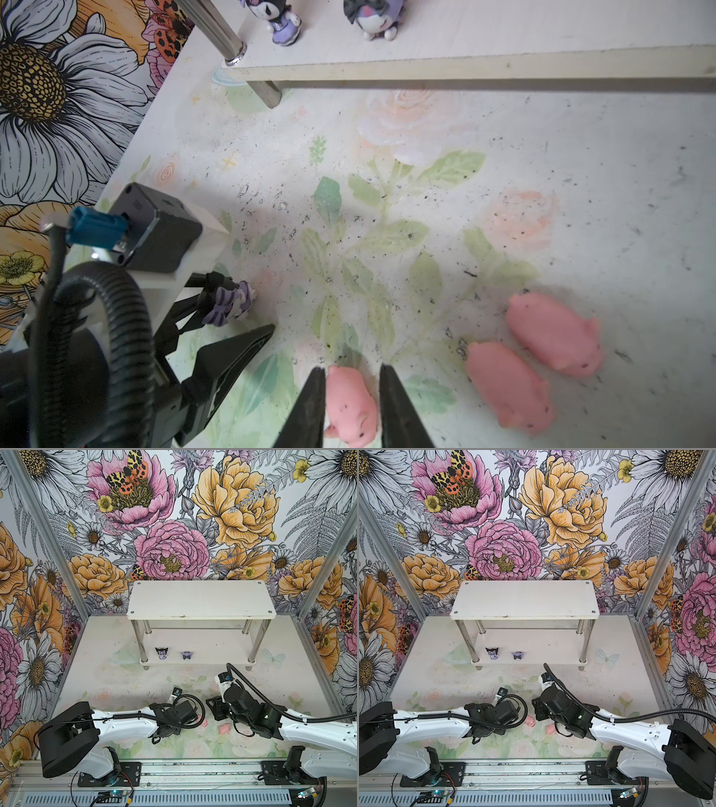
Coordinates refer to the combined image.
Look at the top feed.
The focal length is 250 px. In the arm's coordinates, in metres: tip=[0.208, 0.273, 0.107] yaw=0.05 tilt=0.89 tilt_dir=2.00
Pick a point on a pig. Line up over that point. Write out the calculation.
Pig: pixel (348, 403)
Where the gripper would land: (407, 356)
Offset right in the image ≈ -0.034 m
Offset up in the image ≈ -0.025 m
Image right, in the arm's axes = (cos(yaw), sin(yaw)) = (cos(0.05), sin(0.05)) = (0.999, 0.050)
Image up, in the arm's axes = (-sin(yaw), cos(yaw)) = (-0.050, 0.999)
Move = offset right × image right + offset up × image up = -0.034 × (0.999, 0.050) + (-0.025) × (-0.050, 0.999) = (-0.033, -0.027) m
Target = tip + move = (0.208, 0.273) + (-0.033, -0.027) = (0.175, 0.246) m
Length of the move = √((-0.033)² + (-0.027)²) = 0.043 m
Already lined up (within 0.02 m)? 0.043 ≥ 0.02, so no
